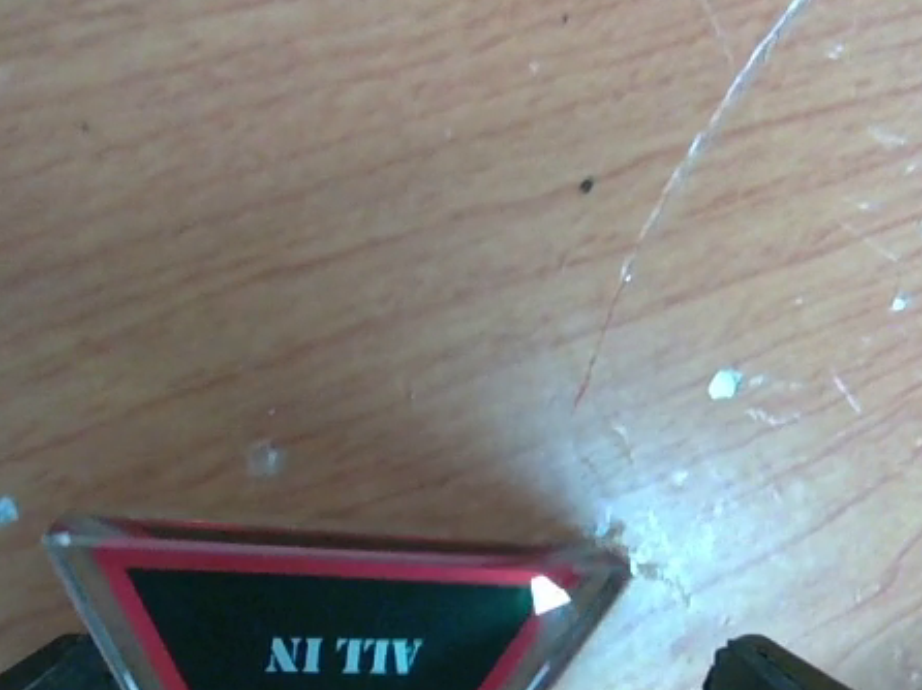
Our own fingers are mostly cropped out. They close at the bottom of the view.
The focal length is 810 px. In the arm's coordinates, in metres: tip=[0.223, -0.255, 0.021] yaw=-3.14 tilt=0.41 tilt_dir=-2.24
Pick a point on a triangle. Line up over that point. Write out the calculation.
Triangle: at (327, 684)
Where the gripper would land: (412, 688)
Offset right in the image ≈ -0.010 m
Offset up in the image ≈ 0.002 m
Image right, in the arm's axes = (cos(yaw), sin(yaw)) = (cos(-3.14), sin(-3.14)) = (-1.000, -0.002)
Image up, in the arm's axes = (-sin(yaw), cos(yaw)) = (0.002, -1.000)
Move = offset right · image right + offset up · image up = -0.010 · (-1.000, -0.002) + 0.002 · (0.002, -1.000) = (0.010, -0.002) m
Goal = tip + move = (0.223, -0.255) + (0.010, -0.002) = (0.233, -0.257) m
Length of the move = √(0.010² + (-0.002)²) = 0.010 m
Lined up already (within 0.02 m)? 0.010 < 0.02, so yes
